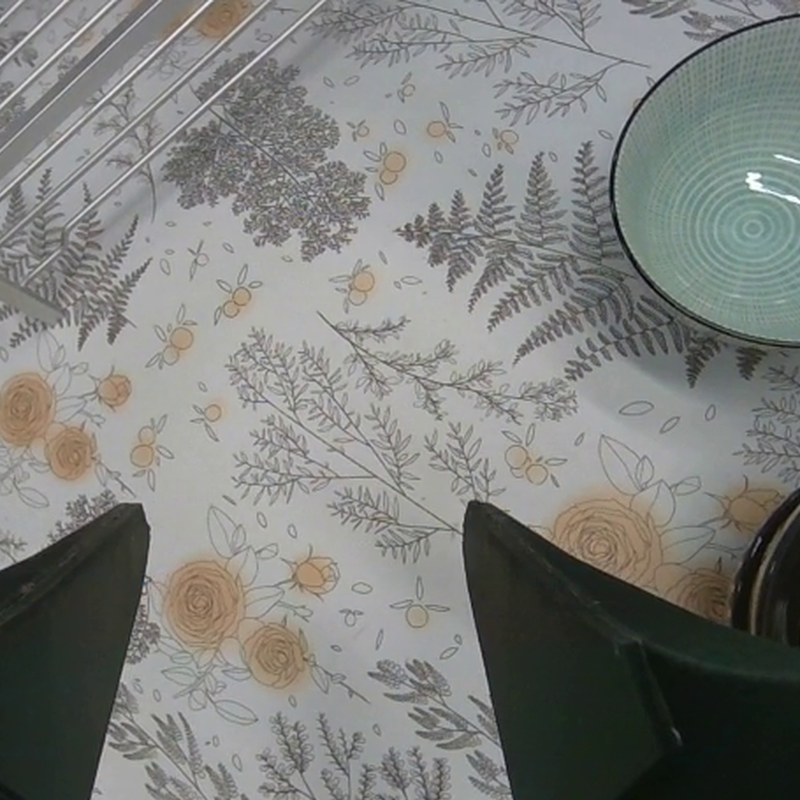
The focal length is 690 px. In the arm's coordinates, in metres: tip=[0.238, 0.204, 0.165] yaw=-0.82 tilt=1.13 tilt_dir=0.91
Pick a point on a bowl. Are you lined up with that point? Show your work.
Bowl: at (741, 174)
Spot straight below the gripper: (422, 554)
Error right in the picture ≈ 0.128 m
Error up in the picture ≈ 0.136 m
Picture right, in the arm's axes = (cos(yaw), sin(yaw)) = (cos(-0.82), sin(-0.82)) = (0.682, -0.731)
Picture up, in the arm's axes = (-sin(yaw), cos(yaw)) = (0.731, 0.682)
Move = error right · picture right + error up · picture up = 0.128 · (0.682, -0.731) + 0.136 · (0.731, 0.682) = (0.187, -0.001) m
Target = tip + move = (0.238, 0.204) + (0.187, -0.001) = (0.425, 0.203) m
Length of the move = √(0.187² + (-0.001)²) = 0.187 m
Lined up (within 0.02 m)? 0.187 ≥ 0.02, so no
